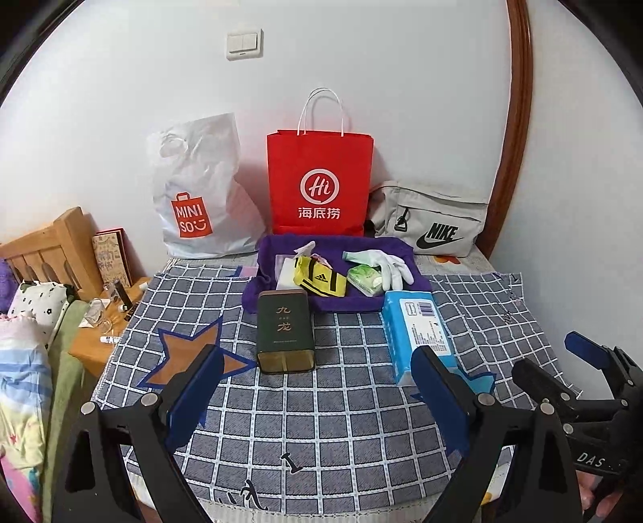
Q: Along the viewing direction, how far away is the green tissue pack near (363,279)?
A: 47.9 cm
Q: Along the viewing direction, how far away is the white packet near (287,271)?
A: 46.7 cm
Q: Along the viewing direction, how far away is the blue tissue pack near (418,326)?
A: 35.5 cm
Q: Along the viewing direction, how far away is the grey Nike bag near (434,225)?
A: 56.2 cm
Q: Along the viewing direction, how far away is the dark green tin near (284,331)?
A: 33.4 cm
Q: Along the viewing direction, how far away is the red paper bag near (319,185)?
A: 51.9 cm
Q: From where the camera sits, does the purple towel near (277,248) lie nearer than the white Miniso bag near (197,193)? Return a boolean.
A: False
